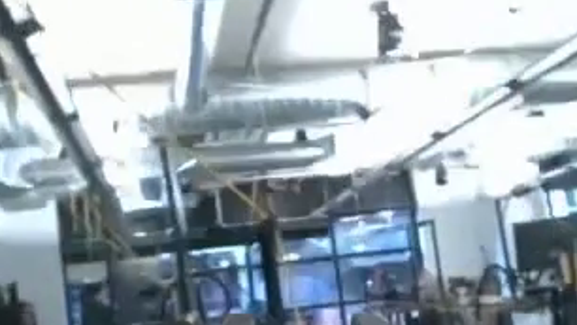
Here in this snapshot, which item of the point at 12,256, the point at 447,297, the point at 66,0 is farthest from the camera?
the point at 447,297

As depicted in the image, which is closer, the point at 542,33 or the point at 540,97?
the point at 542,33

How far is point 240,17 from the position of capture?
3.785m

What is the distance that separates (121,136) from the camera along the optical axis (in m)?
4.663

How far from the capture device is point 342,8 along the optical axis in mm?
3865

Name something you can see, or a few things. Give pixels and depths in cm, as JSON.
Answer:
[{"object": "ceiling", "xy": [310, 50], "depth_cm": 423.6}]

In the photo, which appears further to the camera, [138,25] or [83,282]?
[83,282]

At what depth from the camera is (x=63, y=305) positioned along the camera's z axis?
14.034 ft

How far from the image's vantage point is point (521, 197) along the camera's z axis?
16.766 feet

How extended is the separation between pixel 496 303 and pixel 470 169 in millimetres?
1123

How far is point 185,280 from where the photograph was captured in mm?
4507

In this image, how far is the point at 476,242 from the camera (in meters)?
4.962

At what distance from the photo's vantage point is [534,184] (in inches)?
202.23

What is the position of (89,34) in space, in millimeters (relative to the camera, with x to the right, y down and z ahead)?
(-1172, -741, 3618)

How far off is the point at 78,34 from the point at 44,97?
483 millimetres

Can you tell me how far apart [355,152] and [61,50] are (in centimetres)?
237.9

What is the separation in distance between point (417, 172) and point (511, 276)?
1094mm

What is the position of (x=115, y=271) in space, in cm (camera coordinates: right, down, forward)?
(-128.9, 80.7, 442.8)
